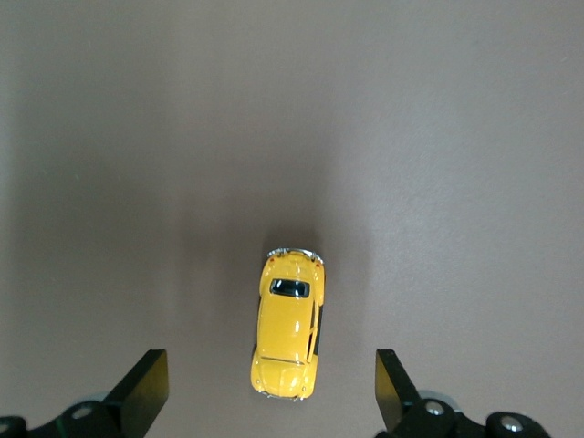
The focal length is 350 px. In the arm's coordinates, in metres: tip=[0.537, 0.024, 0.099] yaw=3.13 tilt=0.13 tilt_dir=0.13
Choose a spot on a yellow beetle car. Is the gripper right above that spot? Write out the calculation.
Yellow beetle car: pixel (285, 362)
Where the gripper would land: (291, 308)
Error right in the image ≈ -0.005 m
Error up in the image ≈ -0.037 m
Image right, in the arm's axes = (cos(yaw), sin(yaw)) = (cos(3.13), sin(3.13)) = (-1.000, 0.012)
Image up, in the arm's axes = (-sin(yaw), cos(yaw)) = (-0.012, -1.000)
Move = error right × image right + error up × image up = -0.005 × (-1.000, 0.012) + (-0.037) × (-0.012, -1.000) = (0.005, 0.037) m
Target = tip + move = (0.537, 0.024) + (0.005, 0.037) = (0.542, 0.061) m
Length of the move = √(0.005² + 0.037²) = 0.037 m
Lined up (within 0.02 m)? 0.037 ≥ 0.02, so no
